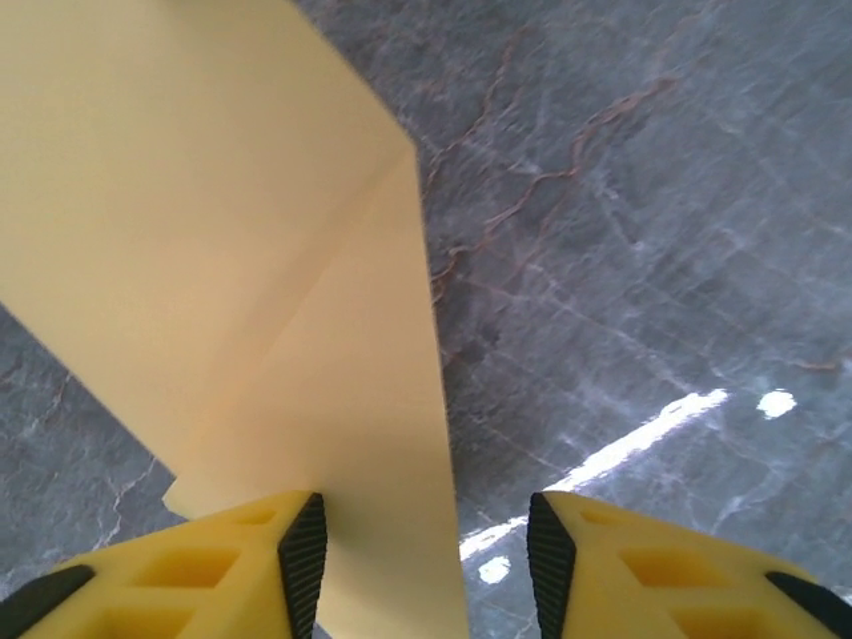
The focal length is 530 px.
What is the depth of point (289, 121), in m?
0.117
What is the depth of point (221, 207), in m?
0.117
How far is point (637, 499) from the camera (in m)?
0.126
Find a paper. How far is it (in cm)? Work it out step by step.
Pixel: (211, 236)
Edge pixels: (41, 340), (429, 297)
Apparent span = √((429 − 41)² + (340 − 297)²) = 390 px
True span ≈ 9.0 cm
Distance = focal length × true span ÷ apparent span = 530 × 9.0 ÷ 390 = 12.2 cm
